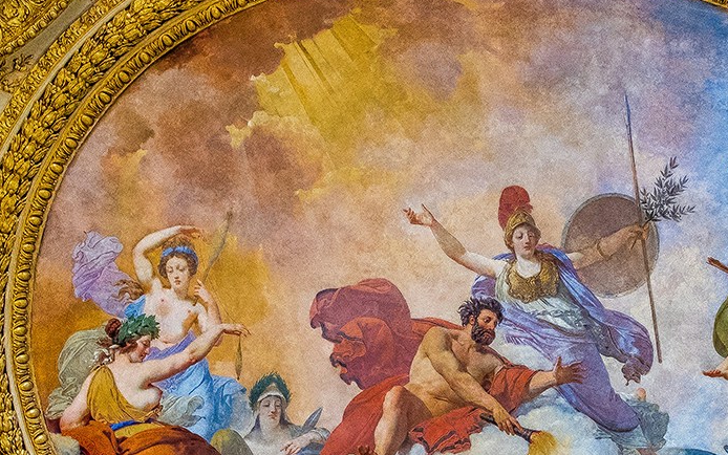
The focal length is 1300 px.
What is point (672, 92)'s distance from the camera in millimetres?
11764

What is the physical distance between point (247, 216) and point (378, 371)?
6.29 feet

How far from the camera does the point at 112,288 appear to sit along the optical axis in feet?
39.5

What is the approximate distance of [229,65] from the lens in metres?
11.7

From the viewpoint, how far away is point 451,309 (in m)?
12.5

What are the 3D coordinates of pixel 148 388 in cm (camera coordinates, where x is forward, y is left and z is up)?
(1211, 197, -148)

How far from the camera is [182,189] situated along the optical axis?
12.1 m

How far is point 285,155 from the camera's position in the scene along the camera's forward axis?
12189 mm

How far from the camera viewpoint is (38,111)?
11331 mm

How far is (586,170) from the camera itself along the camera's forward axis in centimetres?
1216

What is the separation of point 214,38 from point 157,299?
246 centimetres

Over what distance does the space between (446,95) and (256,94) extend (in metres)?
1.72

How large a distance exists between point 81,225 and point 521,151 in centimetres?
405

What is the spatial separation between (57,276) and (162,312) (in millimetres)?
980

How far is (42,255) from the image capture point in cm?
1182

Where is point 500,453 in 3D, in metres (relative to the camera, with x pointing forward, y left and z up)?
(12.39, -1.32, -2.19)

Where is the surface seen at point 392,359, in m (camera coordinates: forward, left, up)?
(12.44, -0.28, -1.26)

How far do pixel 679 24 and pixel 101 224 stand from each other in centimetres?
544
